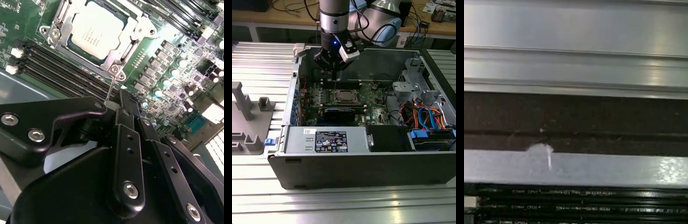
Who is nearer to the camera, the surface at (x=593, y=118) or the surface at (x=486, y=66)? Answer in a sentence.
That's the surface at (x=593, y=118).
Tell me the distance between the camera and the surface at (x=478, y=76). Use millimetres. Tell me briefly.
246 mm from the camera.
How far back from the lens is the case wall @ (x=528, y=166)? Use millimetres. Answer in a sentence.
The case wall @ (x=528, y=166) sits about 70 mm away.
Depth reading at the surface at (x=608, y=108)? Use millimetres. Tell me briefly.
Somewhere near 72 mm.
Has the surface at (x=552, y=105) got more than 33 mm of space between it and the camera?
Yep
Say the depth of the surface at (x=530, y=128). Use millimetres. Tell me briefly.
Roughly 69 mm from the viewpoint.
Let me know the depth of the surface at (x=677, y=205). Use millimetres. Tell me briefly.
Estimated at 226 mm.
